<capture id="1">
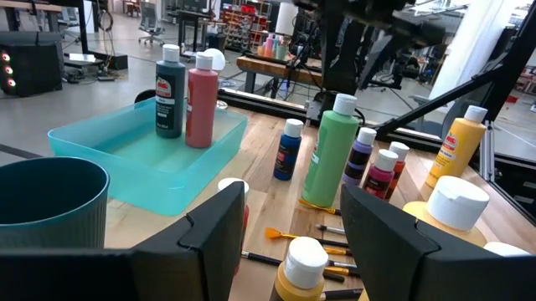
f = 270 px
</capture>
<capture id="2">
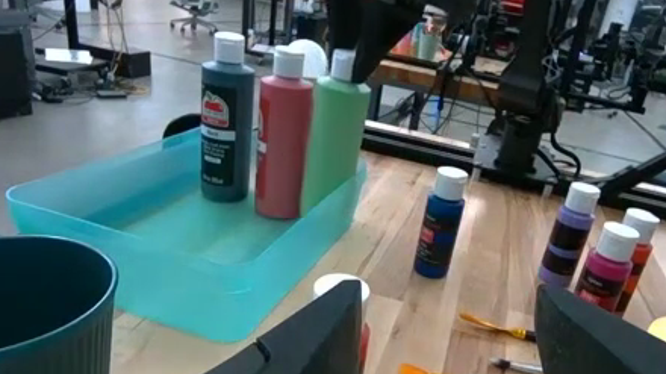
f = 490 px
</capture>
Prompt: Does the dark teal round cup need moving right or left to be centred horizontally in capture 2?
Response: Right

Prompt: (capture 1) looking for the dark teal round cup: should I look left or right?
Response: Left

